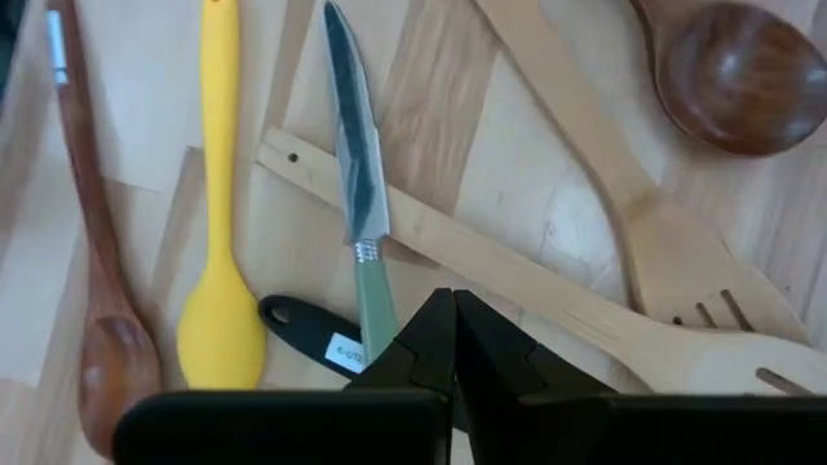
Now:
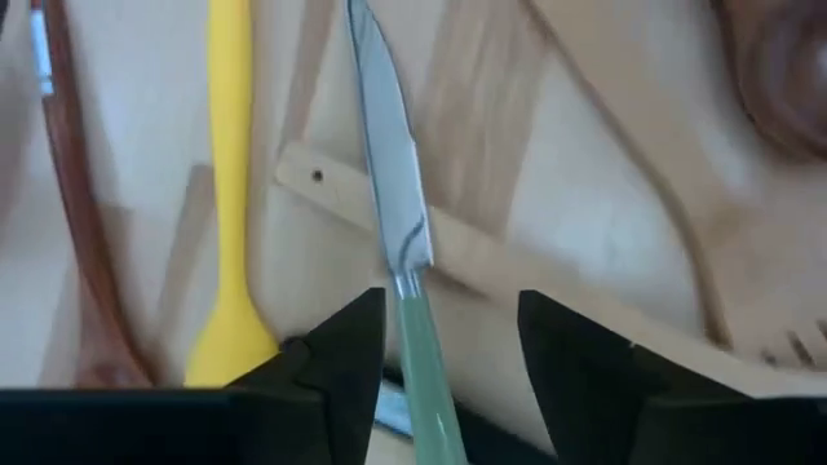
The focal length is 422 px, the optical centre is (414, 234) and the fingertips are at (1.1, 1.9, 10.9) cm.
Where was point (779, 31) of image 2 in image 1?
[687, 41]
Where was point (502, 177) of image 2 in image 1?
[454, 161]
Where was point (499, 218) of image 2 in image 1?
[451, 195]
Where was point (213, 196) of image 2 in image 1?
[204, 175]
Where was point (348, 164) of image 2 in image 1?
[319, 148]
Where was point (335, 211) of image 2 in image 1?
[308, 188]
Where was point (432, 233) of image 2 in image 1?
[389, 210]
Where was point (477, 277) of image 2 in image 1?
[430, 247]
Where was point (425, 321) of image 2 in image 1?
[381, 282]
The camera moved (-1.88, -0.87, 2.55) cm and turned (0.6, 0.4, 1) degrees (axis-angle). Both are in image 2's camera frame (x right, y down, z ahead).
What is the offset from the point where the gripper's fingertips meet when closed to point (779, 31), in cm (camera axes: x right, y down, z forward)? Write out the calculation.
Match in image 1: (687, 41)
Lens distortion: small
Without the rotation = (687, 41) rotated by (-0.6, -0.4, -1) degrees = (678, 43)
Disparity in x = 678 - 779 = -101 px
Pixels from centre = 678 - 414 = 264 px
Depth = (focal length * move right - pixels from centre * move ahead) / disparity = (422 * (-1.88) - 264 * 2.55) / (-101) = (-793.36 - 673.2) / (-101) = -1466.56 / (-101) = 14.5 cm
Right of the camera = (x - centre x) * depth / focal length = (779 - 414) * 14.5 / 422 = 12.5 cm
Down from the camera = (y - centre y) * depth / focal length = (31 - 234) * 14.5 / 422 = -7.0 cm
Offset = (right, down, depth) - fingertips = (12.5, -7.0, 14.5) - (1.1, 1.9, 10.9) = (11.4, -8.9, 3.6) cm
Between the fingers? no
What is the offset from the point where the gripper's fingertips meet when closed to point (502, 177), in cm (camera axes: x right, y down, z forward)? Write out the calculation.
Match in image 1: (454, 161)
Lens distortion: small
Without the rotation = (454, 161) rotated by (-0.6, -0.4, -1) degrees = (450, 165)
Disparity in x = 450 - 502 = -52 px
Pixels from centre = 450 - 414 = 36 px
Depth = (focal length * move right - pixels from centre * move ahead) / disparity = (422 * (-1.88) - 36 * 2.55) / (-52) = (-793.36 - 91.8) / (-52) = -885.16 / (-52) = 17.0 cm
Right of the camera = (x - centre x) * depth / focal length = (502 - 414) * 17.0 / 422 = 3.5 cm
Down from the camera = (y - centre y) * depth / focal length = (177 - 234) * 17.0 / 422 = -2.3 cm
Offset = (right, down, depth) - fingertips = (3.5, -2.3, 17.0) - (1.1, 1.9, 10.9) = (2.4, -4.2, 6.1) cm
Between the fingers? no
